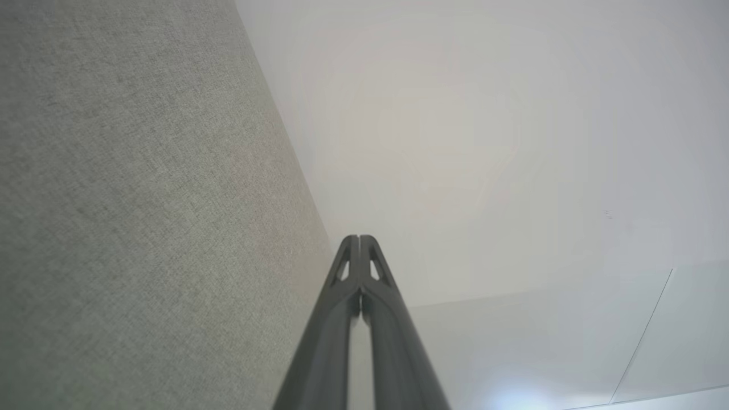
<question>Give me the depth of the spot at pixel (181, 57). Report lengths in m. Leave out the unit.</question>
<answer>0.216</answer>
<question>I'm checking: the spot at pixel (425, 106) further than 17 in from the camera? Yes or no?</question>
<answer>Yes.</answer>
